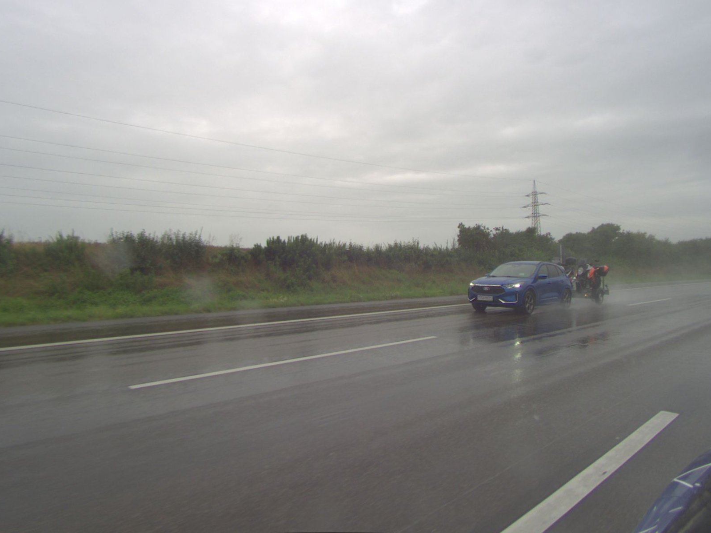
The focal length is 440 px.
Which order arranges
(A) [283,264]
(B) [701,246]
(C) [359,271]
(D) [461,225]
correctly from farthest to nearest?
(B) [701,246] > (D) [461,225] > (C) [359,271] > (A) [283,264]

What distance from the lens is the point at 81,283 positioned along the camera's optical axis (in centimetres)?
1441

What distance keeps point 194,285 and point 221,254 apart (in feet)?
9.20

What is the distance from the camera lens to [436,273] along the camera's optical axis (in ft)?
92.3

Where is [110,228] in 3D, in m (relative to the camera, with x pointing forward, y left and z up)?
(16.62, 9.50, 1.40)

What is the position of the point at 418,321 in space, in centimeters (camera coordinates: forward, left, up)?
(1136, -159, -135)

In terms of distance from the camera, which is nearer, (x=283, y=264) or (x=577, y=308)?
(x=577, y=308)

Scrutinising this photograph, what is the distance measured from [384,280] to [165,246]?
11881mm

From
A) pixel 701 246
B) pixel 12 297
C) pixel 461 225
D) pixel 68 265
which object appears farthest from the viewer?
pixel 701 246

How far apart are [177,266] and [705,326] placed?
682 inches

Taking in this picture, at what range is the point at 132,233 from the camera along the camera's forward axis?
18.9m

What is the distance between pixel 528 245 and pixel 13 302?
1457 inches

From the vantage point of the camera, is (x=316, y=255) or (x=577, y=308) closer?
(x=577, y=308)

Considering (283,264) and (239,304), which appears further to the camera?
(283,264)

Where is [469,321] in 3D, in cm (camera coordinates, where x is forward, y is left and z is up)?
(1152, -291, -136)

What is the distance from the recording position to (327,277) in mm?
22000

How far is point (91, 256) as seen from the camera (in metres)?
15.8

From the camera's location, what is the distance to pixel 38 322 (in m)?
10.8

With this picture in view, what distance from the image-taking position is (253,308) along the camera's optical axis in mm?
14894

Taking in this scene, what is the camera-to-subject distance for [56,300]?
13223mm

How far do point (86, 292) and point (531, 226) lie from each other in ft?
124

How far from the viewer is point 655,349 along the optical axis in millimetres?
7980

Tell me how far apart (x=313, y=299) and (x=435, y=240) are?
51.5 feet
